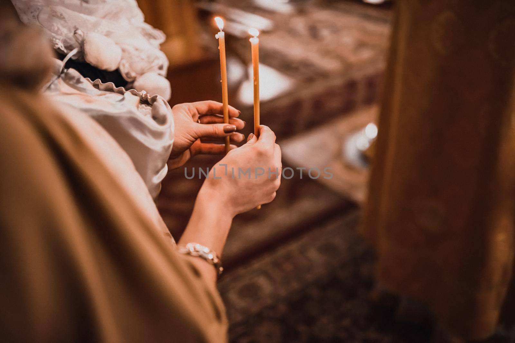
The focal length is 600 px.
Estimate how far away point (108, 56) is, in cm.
68.5
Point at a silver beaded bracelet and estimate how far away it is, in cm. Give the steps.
Pixel: (202, 254)
Endpoints: (177, 245), (223, 267)
Apparent size = sqrt((223 - 177)**2 + (267 - 245)**2) = 51 px
True size ~ 5.5 cm
Depth = focal length * true size / apparent size = 600 * 5.5 / 51 = 64.7 cm
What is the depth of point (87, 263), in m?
0.513
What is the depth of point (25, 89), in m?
0.495
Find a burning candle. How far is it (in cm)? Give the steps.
Pixel: (255, 77)
Endpoints: (253, 28), (259, 208)
Apparent size = sqrt((259 - 253)**2 + (208 - 28)**2) = 180 px
True size ~ 19.5 cm
Depth = focal length * true size / apparent size = 600 * 19.5 / 180 = 65.0 cm
